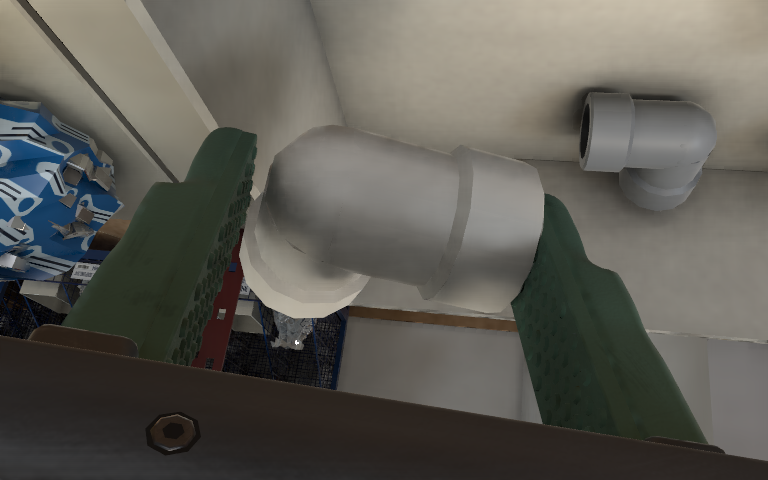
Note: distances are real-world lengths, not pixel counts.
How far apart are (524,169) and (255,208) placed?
68 mm

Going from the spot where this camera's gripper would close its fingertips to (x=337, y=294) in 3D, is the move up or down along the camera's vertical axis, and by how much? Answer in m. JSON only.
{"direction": "down", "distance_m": 0.024}

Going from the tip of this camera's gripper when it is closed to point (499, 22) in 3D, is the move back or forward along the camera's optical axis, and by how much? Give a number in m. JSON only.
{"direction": "forward", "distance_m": 0.116}

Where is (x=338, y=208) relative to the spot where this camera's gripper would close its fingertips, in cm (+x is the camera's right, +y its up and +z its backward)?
(-0.9, -0.4, 2.5)

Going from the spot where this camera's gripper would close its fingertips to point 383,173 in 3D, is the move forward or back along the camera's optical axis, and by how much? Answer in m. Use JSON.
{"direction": "back", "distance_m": 0.023}

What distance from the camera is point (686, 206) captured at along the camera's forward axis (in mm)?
340

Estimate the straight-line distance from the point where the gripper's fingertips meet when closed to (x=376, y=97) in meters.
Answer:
0.19

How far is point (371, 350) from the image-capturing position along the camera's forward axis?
234.4cm

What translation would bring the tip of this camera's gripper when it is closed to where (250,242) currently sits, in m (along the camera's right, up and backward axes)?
(-0.034, -0.011, -0.006)

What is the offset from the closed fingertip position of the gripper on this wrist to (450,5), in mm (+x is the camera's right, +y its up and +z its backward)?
(27, 87, -111)

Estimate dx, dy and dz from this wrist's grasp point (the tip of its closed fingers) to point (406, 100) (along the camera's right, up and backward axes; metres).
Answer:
(0.011, 0.062, -0.175)

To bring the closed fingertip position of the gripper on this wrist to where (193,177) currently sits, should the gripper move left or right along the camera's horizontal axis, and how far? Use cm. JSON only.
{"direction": "left", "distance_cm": 3.7}

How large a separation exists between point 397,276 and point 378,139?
0.03 m

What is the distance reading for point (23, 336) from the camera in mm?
2476

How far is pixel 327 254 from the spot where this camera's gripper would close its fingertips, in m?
0.03

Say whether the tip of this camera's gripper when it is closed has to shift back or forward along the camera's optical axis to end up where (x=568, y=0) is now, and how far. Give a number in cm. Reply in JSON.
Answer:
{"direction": "forward", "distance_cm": 10.0}

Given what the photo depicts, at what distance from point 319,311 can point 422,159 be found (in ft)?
0.18

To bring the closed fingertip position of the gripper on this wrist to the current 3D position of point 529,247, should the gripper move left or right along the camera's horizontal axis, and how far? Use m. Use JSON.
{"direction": "right", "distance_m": 0.030}

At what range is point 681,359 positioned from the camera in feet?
1.70

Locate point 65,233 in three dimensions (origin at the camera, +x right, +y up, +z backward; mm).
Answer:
(-203, 4, -404)
